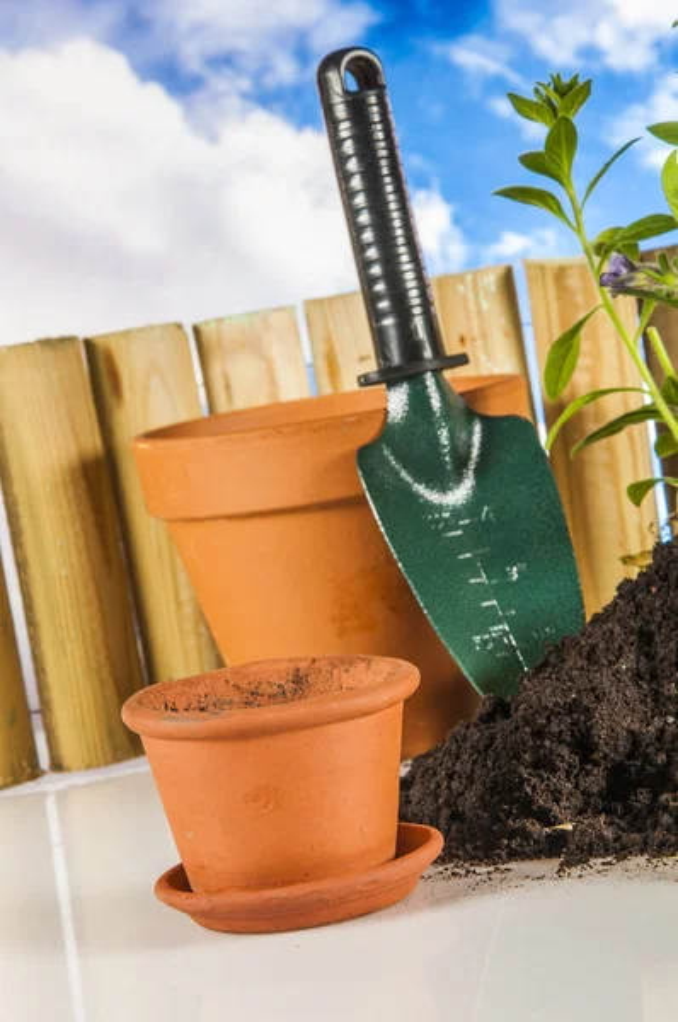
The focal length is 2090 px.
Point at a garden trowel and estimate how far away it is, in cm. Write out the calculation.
Position in the image: (431, 438)
Opposite edges: (329, 55), (513, 688)
Apparent span = sqrt((513 - 329)^2 + (688 - 55)^2) = 659 px
Real span ≈ 30.1 cm
Distance from the camera = focal length * real span / apparent span = 2090 * 30.1 / 659 = 95.5 cm
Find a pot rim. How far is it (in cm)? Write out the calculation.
Position in the image: (292, 416)
Opposite edges: (135, 443), (520, 375)
Apparent span = sqrt((520 - 135)^2 + (443 - 375)^2) = 391 px
Real span ≈ 20.2 cm
Distance from the camera = focal length * real span / apparent span = 2090 * 20.2 / 391 = 108.0 cm
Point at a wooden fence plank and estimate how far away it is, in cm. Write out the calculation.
Position in the image: (607, 457)
Opposite edges: (569, 259), (610, 597)
Apparent span = sqrt((610 - 569)^2 + (597 - 259)^2) = 340 px
Real span ≈ 18.1 cm
Distance from the camera = focal length * real span / apparent span = 2090 * 18.1 / 340 = 111.3 cm
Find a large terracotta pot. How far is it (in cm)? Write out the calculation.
Position in the image: (305, 537)
Opposite edges: (200, 421), (462, 717)
Apparent span = sqrt((462 - 200)^2 + (717 - 421)^2) = 395 px
Real span ≈ 18.4 cm
Distance from the camera = focal length * real span / apparent span = 2090 * 18.4 / 395 = 97.4 cm
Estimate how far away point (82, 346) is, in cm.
108.5
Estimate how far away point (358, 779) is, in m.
0.757
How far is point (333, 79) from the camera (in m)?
0.952
